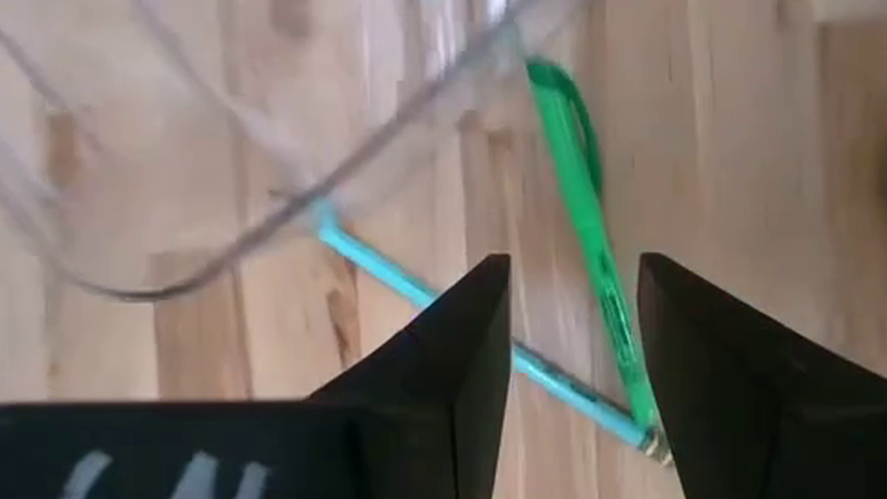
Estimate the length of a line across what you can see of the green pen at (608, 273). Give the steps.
Physical size: about 13.9 cm
Endpoints: (549, 61), (651, 425)
Apparent size = sqrt((651 - 549)^2 + (425 - 61)^2) = 378 px
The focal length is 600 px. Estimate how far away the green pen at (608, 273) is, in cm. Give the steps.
Depth = focal length * physical size / apparent size = 600 * 13.9 / 378 = 22.1 cm
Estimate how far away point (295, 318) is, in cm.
23.6
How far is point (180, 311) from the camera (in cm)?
24.1
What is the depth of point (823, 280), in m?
0.215
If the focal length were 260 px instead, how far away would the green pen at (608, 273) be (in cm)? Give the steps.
Depth = focal length * physical size / apparent size = 260 * 13.9 / 378 = 9.6 cm
